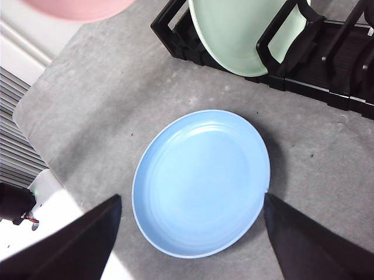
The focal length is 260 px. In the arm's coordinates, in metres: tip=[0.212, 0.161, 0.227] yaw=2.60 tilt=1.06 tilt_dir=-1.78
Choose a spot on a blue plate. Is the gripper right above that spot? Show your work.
Blue plate: pixel (202, 180)
Spot straight below the gripper: (289, 267)
Gap right in the image: about -0.092 m
Gap up in the image: about 0.109 m
Image right, in the arm's axes = (cos(yaw), sin(yaw)) = (cos(2.60), sin(2.60)) = (-0.857, 0.516)
Image up, in the arm's axes = (-sin(yaw), cos(yaw)) = (-0.516, -0.857)
Move = gap right * image right + gap up * image up = -0.092 * (-0.857, 0.516) + 0.109 * (-0.516, -0.857) = (0.023, -0.141) m
New position = tip + move = (0.212, 0.161) + (0.023, -0.141) = (0.235, 0.020) m
Distance to move = sqrt(0.023^2 + (-0.141)^2) = 0.143 m
Lined up (within 0.02 m)? 0.143 >= 0.02, so no
